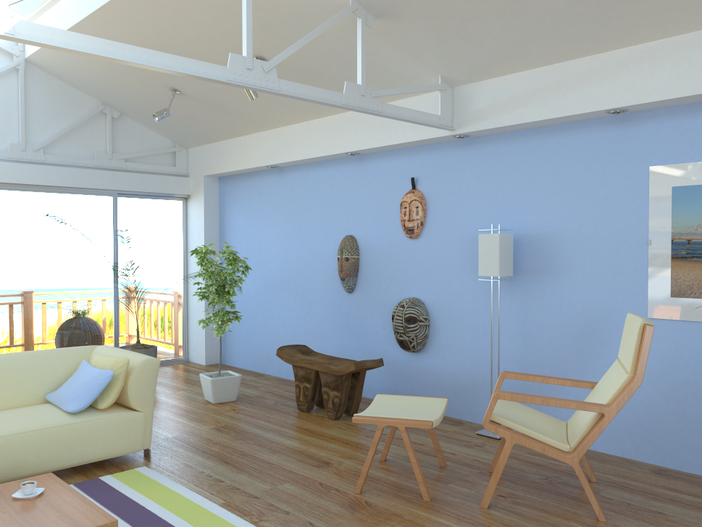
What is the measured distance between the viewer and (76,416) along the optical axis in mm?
3825

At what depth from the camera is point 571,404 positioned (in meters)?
3.17

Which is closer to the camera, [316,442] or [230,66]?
[230,66]

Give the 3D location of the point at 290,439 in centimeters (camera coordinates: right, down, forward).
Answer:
(-43, 124, 453)

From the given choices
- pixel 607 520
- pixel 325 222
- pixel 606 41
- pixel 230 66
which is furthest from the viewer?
pixel 325 222

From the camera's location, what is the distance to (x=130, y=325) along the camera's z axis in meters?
7.30

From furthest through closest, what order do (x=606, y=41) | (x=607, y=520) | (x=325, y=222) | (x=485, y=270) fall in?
(x=325, y=222), (x=485, y=270), (x=606, y=41), (x=607, y=520)

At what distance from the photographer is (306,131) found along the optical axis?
6.08 meters

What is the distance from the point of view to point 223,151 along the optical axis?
7125 mm

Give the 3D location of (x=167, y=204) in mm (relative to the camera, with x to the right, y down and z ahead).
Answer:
(-2161, -700, 7593)

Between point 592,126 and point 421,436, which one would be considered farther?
point 421,436

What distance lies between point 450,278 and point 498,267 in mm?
674

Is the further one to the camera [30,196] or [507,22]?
[30,196]

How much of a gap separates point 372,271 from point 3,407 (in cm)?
304

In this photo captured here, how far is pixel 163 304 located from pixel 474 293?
4116mm

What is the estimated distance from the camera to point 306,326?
6.44m

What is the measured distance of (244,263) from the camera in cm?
571

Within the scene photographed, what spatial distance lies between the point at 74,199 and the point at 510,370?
15.8ft

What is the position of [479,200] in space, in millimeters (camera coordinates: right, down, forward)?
(983, -480, 4895)

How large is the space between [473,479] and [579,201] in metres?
1.96

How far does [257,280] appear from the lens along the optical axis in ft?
23.1

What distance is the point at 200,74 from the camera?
3.36 m

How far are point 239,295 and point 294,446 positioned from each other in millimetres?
3179
